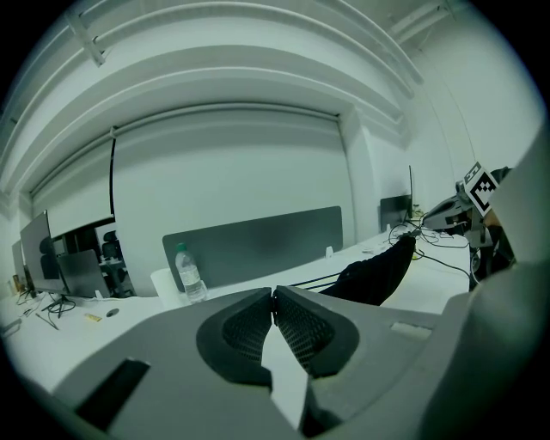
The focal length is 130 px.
camera to the spot at x=272, y=191 longer than camera to the drawstring at x=314, y=279? True or false?
Answer:
True
camera to the spot at x=290, y=114 longer than camera to the spot at x=285, y=336? True or false?
Answer:
True
camera to the spot at x=174, y=128 longer than camera to the spot at x=185, y=289? True or false?
Answer:
True
